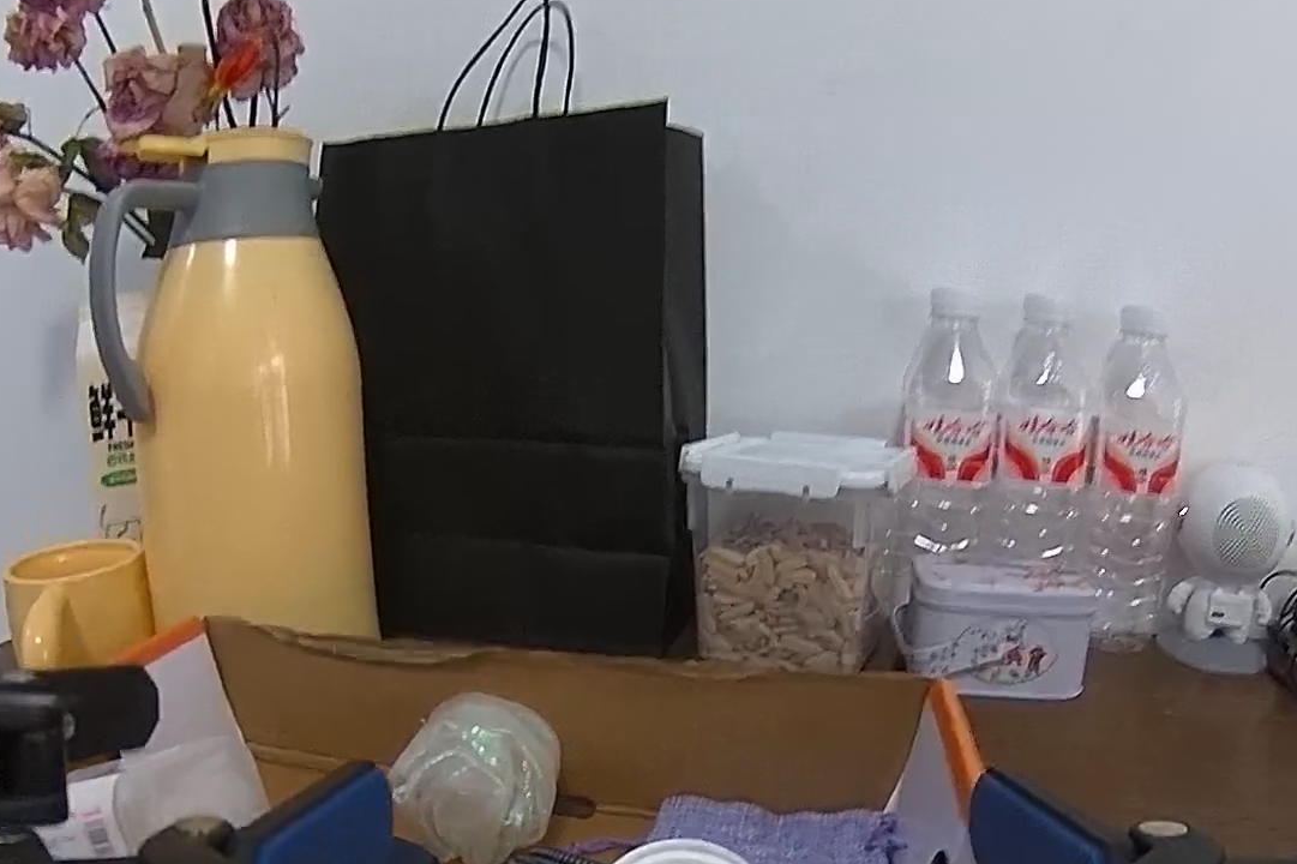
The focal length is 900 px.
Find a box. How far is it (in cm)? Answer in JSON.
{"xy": [786, 514], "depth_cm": 47.5}
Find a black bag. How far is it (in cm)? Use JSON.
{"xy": [518, 270], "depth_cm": 50.0}
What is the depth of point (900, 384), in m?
0.574
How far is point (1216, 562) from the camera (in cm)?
50.3
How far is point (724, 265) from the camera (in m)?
0.578
